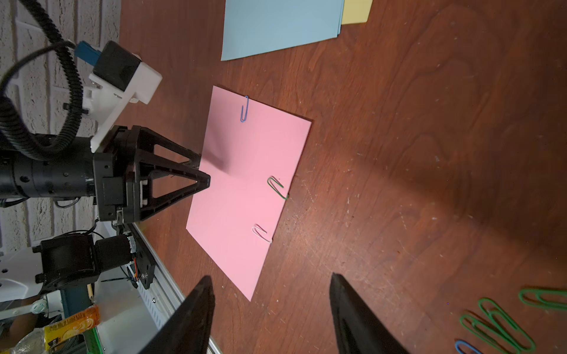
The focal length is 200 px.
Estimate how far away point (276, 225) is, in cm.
20.8
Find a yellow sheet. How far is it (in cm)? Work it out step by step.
Pixel: (351, 17)
Opposite edges: (343, 12), (369, 12)
Size in the image = 369 - 343 = 26 px
Real size ≈ 1.9 cm
Depth = focal length · real size / size in the image = 200 · 1.9 / 26 = 14.6 cm
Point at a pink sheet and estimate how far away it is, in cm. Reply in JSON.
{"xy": [252, 150], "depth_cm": 22.2}
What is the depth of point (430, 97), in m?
0.127
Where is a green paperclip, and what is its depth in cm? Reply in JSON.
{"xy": [272, 178], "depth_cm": 20.8}
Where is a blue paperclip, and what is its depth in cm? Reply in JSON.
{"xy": [243, 121], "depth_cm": 22.8}
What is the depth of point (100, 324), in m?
0.669
